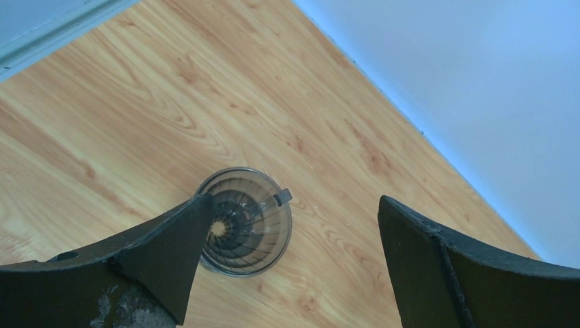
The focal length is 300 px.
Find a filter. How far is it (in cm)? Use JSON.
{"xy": [250, 230], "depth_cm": 33.3}
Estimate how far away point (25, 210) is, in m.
0.26
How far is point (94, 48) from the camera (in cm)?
33.6
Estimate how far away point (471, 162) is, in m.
0.67
